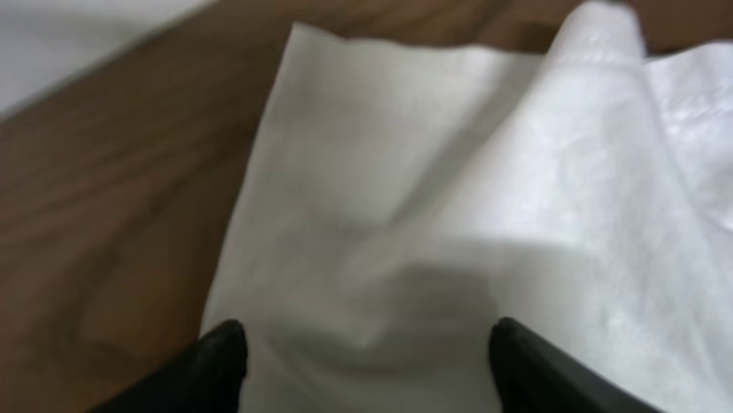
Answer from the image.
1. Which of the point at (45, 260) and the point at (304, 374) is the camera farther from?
The point at (45, 260)
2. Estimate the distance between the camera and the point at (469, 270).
0.101 m
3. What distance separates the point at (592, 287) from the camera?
0.095 m
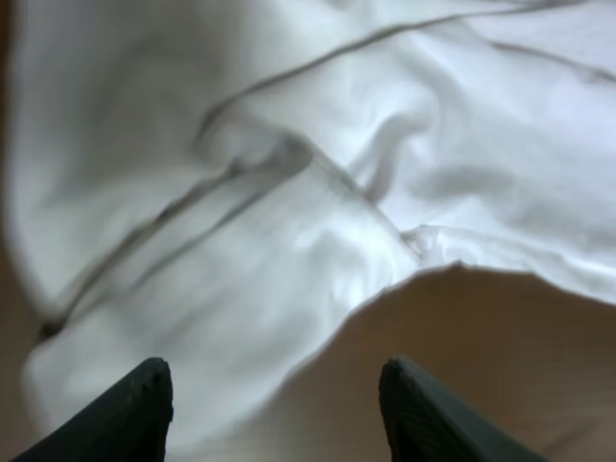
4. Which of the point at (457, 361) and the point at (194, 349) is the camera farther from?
The point at (457, 361)
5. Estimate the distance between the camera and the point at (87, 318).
0.173 m
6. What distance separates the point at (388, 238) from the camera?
0.215 m
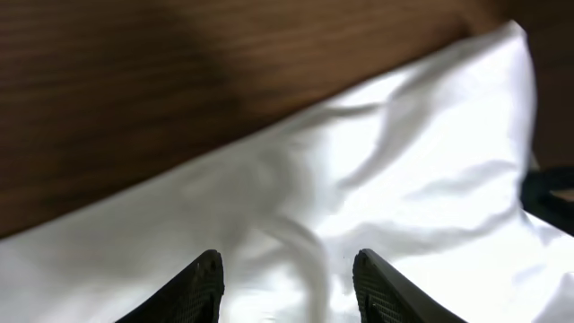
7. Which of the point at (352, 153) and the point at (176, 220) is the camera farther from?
The point at (352, 153)
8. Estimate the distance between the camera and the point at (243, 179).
0.142 m
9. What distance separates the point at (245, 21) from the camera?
0.149 m
